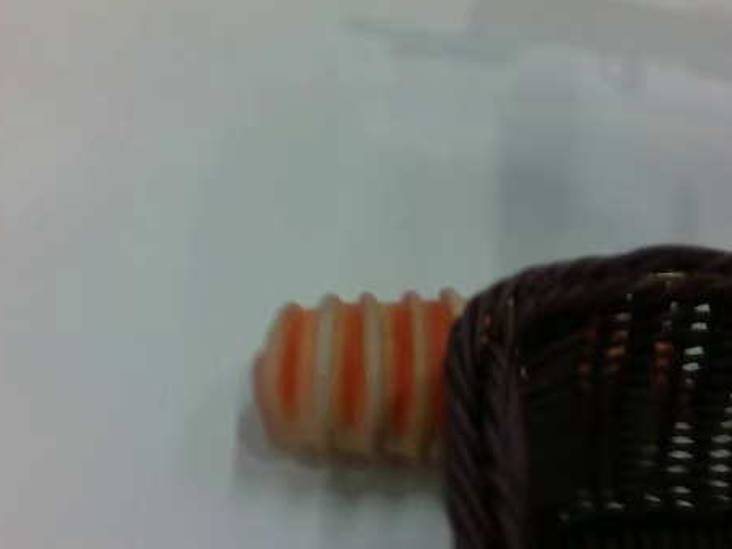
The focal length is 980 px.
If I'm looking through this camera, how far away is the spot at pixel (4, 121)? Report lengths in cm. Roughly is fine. 44 cm.
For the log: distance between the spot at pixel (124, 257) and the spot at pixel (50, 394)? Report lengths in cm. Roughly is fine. 7 cm.
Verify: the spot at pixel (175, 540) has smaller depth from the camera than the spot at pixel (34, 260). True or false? True.
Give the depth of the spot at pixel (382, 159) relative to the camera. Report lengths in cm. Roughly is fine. 43 cm.
